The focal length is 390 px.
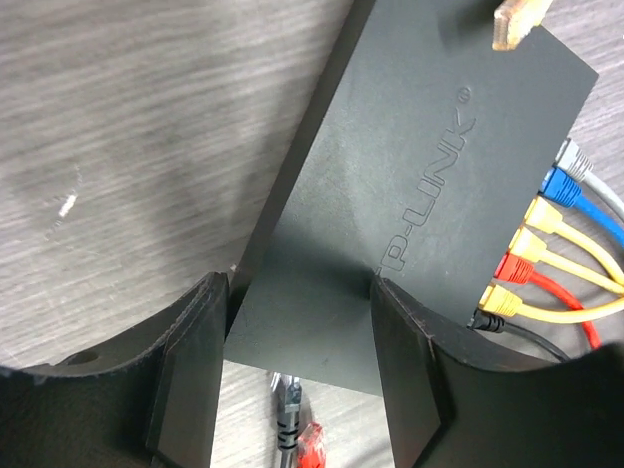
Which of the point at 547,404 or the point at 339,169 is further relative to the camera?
the point at 339,169

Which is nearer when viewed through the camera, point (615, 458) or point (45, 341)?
point (615, 458)

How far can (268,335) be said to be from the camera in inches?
5.62

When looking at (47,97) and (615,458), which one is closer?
(615,458)

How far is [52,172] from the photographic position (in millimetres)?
131

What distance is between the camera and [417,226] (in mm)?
149

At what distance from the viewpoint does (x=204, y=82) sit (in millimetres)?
137

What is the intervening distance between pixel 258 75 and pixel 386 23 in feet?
0.15

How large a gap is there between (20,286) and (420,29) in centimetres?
16.5

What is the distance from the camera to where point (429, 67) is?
135 mm

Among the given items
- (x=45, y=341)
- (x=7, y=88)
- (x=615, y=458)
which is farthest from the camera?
(x=45, y=341)

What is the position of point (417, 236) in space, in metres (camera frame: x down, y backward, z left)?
(0.001, -0.151, -0.040)

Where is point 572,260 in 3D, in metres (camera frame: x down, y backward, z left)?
(0.015, -0.214, -0.143)

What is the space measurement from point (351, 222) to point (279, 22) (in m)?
0.08

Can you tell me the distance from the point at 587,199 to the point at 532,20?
115 millimetres

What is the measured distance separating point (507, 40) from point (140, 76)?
0.12 m

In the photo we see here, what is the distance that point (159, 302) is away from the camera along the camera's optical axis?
0.15 meters

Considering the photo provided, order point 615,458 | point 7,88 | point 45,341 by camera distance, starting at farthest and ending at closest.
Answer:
1. point 45,341
2. point 7,88
3. point 615,458

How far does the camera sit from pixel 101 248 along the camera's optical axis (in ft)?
0.47

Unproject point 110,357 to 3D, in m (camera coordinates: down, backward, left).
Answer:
(0.023, -0.073, 0.038)

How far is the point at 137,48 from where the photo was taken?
12.9 centimetres

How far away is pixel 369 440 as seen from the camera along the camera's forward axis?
20.7 centimetres

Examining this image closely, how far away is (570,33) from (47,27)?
207 millimetres
